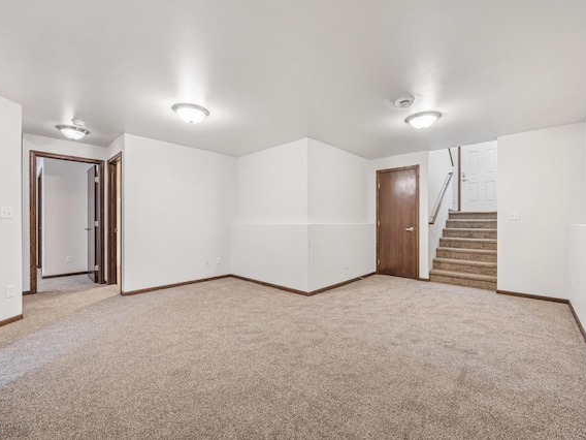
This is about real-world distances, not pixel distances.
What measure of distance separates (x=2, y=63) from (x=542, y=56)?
4237 millimetres

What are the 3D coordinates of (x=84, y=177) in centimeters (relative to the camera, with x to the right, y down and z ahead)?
(-430, -88, 599)

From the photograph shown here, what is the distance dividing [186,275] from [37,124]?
9.36 ft

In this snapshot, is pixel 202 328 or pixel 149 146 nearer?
pixel 202 328

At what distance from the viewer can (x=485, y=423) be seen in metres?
1.49

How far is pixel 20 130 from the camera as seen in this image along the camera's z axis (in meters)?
3.17

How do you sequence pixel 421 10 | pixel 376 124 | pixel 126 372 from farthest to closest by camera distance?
pixel 376 124
pixel 126 372
pixel 421 10

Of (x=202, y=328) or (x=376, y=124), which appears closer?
(x=202, y=328)

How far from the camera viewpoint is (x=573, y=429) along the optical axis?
1.45 meters

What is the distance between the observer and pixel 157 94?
9.45 feet

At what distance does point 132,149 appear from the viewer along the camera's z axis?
13.9ft

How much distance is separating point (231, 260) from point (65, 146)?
321cm

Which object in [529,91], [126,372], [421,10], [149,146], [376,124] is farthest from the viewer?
[149,146]

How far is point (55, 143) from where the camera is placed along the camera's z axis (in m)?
4.45

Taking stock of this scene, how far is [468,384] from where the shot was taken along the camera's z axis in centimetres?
184

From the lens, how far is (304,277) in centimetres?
411

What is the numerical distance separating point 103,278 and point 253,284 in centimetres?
260

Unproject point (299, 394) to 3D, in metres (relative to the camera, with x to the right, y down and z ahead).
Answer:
(0.04, 1.08, 1.77)

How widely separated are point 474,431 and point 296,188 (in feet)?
11.5

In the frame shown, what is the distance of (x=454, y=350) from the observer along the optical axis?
91.4 inches

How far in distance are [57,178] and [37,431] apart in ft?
18.7

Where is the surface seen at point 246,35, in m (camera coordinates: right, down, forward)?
(-0.32, -1.26, 1.96)

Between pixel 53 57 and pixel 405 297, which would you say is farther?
pixel 405 297
